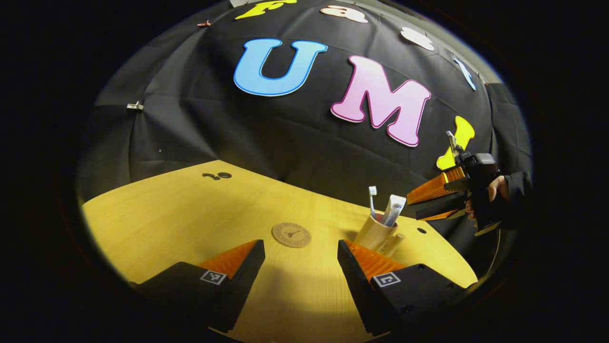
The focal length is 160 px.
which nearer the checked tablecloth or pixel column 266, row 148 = checked tablecloth not visible
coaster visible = true
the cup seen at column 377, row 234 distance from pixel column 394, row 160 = 352 millimetres
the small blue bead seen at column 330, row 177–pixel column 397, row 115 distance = not in view
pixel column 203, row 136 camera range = 508 millimetres
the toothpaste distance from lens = 260 millimetres
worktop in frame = true
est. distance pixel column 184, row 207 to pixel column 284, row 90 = 473 millimetres
